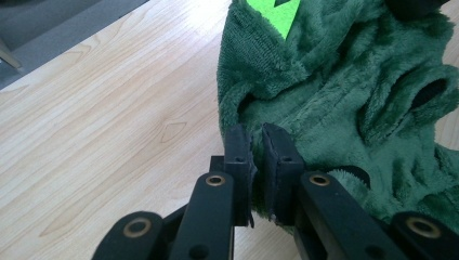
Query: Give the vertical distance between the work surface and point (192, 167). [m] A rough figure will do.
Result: Around 0.00 metres.
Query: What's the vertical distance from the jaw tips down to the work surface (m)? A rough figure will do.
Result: Around 0.10 metres.
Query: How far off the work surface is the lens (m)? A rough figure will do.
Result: Around 0.21 metres.
